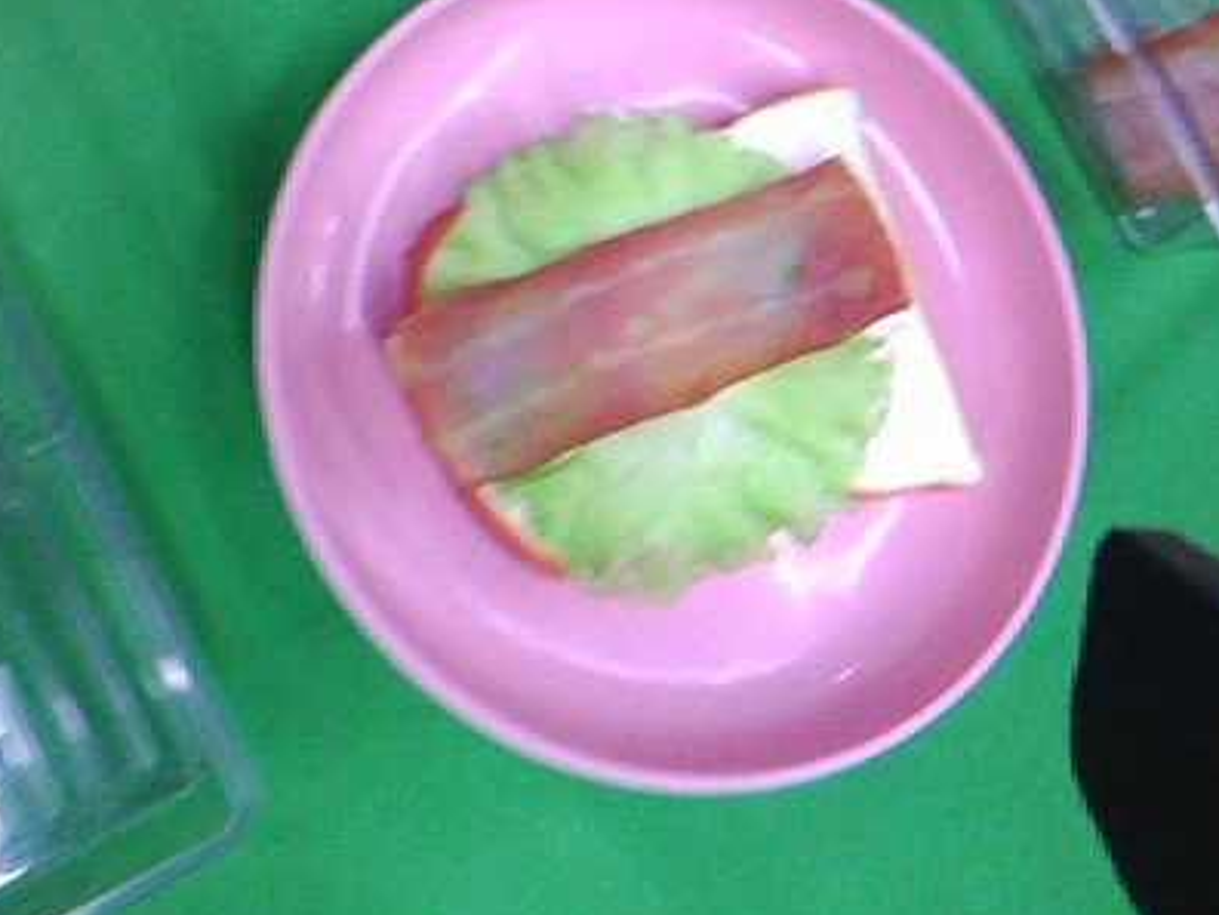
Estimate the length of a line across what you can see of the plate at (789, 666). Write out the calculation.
Actual span ≈ 21.0 cm
Edge pixels: (260, 363), (1085, 363)
Span in the image = 1085 − 260 = 825 px
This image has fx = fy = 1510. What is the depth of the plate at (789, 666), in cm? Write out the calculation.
Depth = focal length × actual span / span in the image = 1510 × 21.0 / 825 = 38.4 cm
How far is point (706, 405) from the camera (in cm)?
36.7
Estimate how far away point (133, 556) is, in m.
0.351
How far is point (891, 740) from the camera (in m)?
0.359
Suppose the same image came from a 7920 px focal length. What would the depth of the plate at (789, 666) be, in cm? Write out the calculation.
Depth = focal length × actual span / span in the image = 7920 × 21.0 / 825 = 201.6 cm
